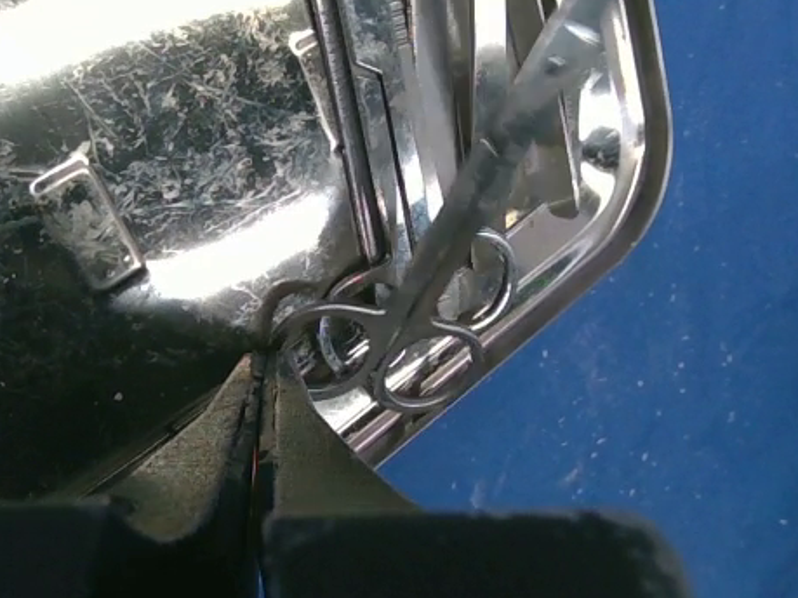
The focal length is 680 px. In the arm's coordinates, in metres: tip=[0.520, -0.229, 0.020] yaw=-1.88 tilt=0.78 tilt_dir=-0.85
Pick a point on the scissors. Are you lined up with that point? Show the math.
Scissors: at (395, 327)
Going straight down, the gripper lands at: (260, 353)
Offset right in the picture ~ 0.030 m
Offset up in the picture ~ 0.004 m
Picture right, in the arm's axes = (cos(yaw), sin(yaw)) = (cos(-1.88), sin(-1.88)) = (-0.304, -0.953)
Picture up, in the arm's axes = (-sin(yaw), cos(yaw)) = (0.953, -0.304)
Move = offset right * picture right + offset up * picture up = 0.030 * (-0.304, -0.953) + 0.004 * (0.953, -0.304) = (-0.005, -0.030) m
New position = tip + move = (0.520, -0.229) + (-0.005, -0.030) = (0.515, -0.259) m
Length of the move = sqrt((-0.005)**2 + (-0.030)**2) = 0.030 m
Lined up (within 0.02 m)? 0.030 >= 0.02, so no
